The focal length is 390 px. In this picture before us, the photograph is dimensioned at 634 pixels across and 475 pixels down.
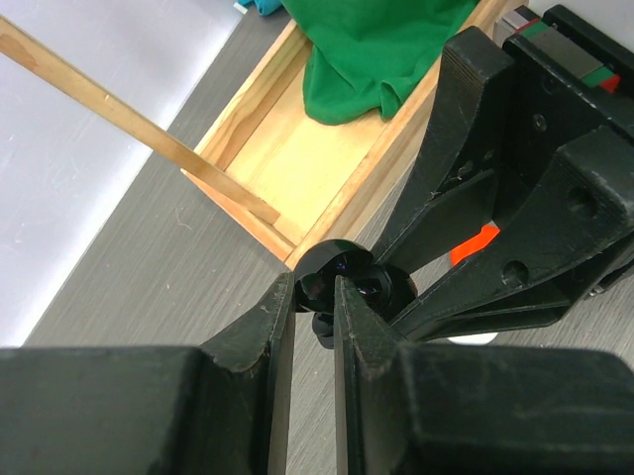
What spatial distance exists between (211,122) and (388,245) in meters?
0.489

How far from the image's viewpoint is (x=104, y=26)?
1.752 feet

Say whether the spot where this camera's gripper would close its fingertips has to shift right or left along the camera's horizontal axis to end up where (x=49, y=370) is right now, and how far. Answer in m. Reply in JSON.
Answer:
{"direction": "left", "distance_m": 0.021}

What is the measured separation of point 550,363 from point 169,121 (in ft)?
2.238

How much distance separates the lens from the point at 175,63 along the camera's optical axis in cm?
62.1

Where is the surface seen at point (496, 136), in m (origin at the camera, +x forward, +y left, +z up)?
(0.126, -0.058, 0.034)

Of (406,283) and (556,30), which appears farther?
(406,283)

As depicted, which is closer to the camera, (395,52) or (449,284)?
(449,284)

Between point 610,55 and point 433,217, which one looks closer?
point 610,55

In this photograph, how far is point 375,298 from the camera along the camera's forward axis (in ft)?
0.498

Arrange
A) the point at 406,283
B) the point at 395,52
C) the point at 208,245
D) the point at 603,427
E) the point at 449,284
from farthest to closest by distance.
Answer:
1. the point at 208,245
2. the point at 395,52
3. the point at 406,283
4. the point at 449,284
5. the point at 603,427

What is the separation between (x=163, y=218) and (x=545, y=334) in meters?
0.477

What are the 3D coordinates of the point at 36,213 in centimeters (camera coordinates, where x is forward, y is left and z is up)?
(56.9, 41.6, 3.9)

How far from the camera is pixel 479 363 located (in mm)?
34

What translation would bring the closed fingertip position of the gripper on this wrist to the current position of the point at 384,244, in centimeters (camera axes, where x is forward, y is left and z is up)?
(1.0, -3.0, 1.5)

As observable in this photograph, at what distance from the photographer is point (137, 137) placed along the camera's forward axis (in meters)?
0.293

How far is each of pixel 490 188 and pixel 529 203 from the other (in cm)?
4.9

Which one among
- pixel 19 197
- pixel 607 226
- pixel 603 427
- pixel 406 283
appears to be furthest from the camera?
pixel 19 197

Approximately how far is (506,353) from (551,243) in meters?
0.080

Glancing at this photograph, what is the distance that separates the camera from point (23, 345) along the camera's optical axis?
23.74 inches

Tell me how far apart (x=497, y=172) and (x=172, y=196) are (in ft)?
1.620

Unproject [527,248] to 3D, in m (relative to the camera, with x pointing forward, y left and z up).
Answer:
(0.109, -0.059, -0.003)

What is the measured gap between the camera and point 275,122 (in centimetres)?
49.7

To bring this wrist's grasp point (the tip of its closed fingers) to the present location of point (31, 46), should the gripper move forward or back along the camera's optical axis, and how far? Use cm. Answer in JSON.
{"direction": "forward", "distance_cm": 7.7}

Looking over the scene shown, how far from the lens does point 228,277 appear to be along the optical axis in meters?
0.453

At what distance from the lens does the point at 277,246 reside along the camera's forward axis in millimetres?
366

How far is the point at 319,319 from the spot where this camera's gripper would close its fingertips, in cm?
1.9
